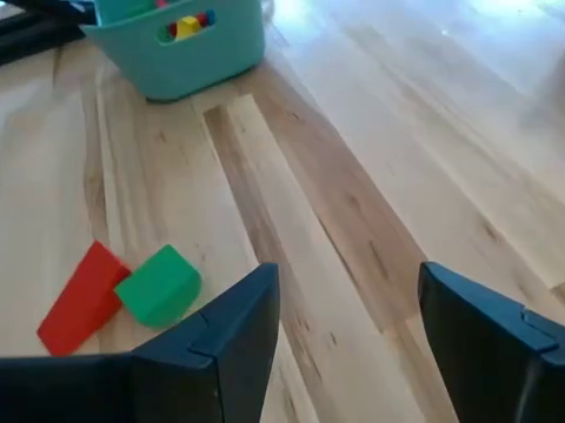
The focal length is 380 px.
Suppose the lens faces north horizontally: is the red block at x=87, y=306 more to the west or east of the image centre?
West.

If arms enter from the left and right edges of the photo and the nearer arm always does the grasp, should the left arm take the red block at x=87, y=306?
Yes.

